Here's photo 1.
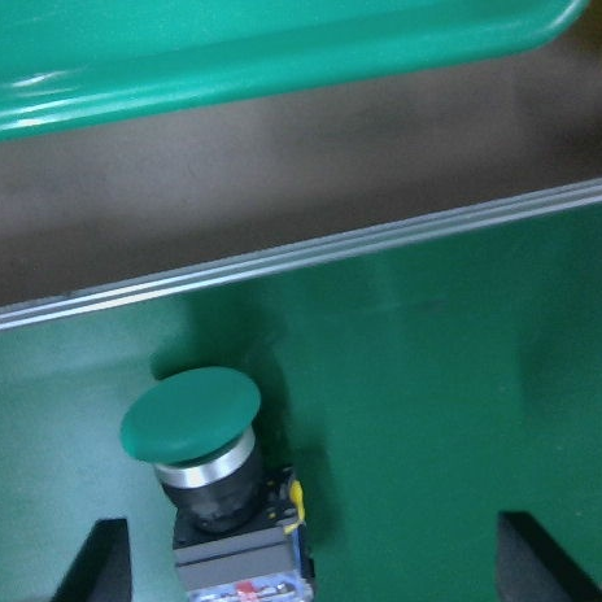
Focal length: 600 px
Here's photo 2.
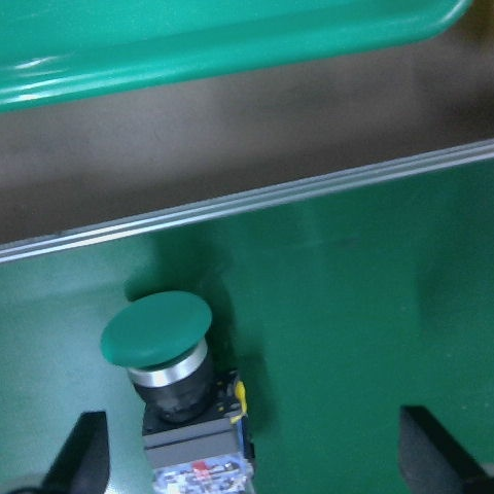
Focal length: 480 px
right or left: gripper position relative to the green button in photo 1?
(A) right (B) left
A
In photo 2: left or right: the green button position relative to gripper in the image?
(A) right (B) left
B
